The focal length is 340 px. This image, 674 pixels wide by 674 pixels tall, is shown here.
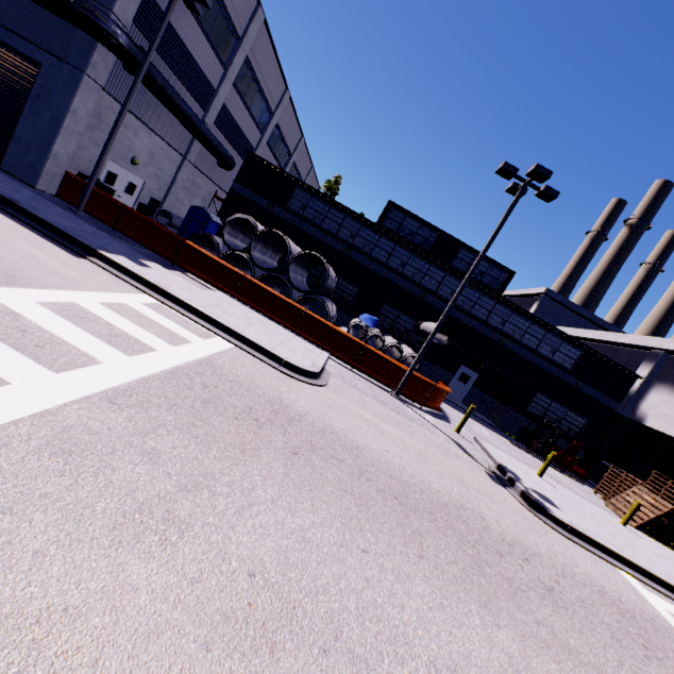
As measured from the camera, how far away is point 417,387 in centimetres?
1503

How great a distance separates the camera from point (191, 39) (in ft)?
57.6

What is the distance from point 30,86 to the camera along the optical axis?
46.9ft

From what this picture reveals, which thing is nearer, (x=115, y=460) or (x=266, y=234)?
(x=115, y=460)

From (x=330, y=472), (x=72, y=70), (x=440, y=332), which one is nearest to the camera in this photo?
(x=330, y=472)

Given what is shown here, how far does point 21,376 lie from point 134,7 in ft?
58.4

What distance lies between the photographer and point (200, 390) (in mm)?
5999

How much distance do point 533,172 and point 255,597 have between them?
14.7m

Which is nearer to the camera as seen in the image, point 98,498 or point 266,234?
point 98,498

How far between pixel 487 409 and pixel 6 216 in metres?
27.4

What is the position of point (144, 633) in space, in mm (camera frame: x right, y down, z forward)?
(-1335, 2049, 2346)

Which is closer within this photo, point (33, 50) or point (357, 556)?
point (357, 556)

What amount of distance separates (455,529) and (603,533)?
8535 millimetres

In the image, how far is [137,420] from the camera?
14.3 ft

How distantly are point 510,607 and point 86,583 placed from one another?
5.47m

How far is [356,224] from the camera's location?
75.4 ft

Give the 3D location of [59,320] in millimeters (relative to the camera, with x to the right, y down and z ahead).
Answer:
(-4604, -275, 5625)

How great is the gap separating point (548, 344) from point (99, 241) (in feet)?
82.7

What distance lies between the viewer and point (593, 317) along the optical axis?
41.4 meters

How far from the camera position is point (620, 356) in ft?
87.3

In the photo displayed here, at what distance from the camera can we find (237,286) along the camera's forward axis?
1473 cm

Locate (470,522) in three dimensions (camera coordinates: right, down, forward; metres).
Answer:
(2.74, 3.80, 6.97)

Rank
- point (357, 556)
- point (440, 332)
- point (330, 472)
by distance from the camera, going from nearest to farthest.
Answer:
point (357, 556) < point (330, 472) < point (440, 332)
